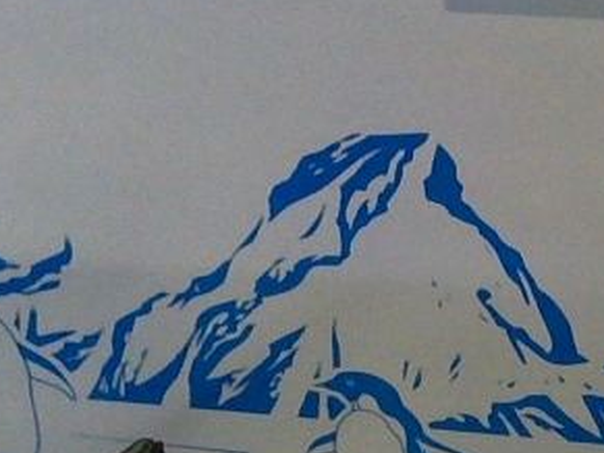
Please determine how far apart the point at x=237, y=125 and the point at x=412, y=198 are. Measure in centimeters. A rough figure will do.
6 centimeters
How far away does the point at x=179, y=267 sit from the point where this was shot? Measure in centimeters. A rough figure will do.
32 centimeters
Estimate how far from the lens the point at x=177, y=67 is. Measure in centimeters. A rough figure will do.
29 centimeters
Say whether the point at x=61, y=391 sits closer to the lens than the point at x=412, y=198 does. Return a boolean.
False
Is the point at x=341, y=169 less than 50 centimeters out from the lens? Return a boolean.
True
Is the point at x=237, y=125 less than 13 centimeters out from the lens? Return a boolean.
False
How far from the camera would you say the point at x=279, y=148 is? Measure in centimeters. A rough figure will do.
29 centimeters
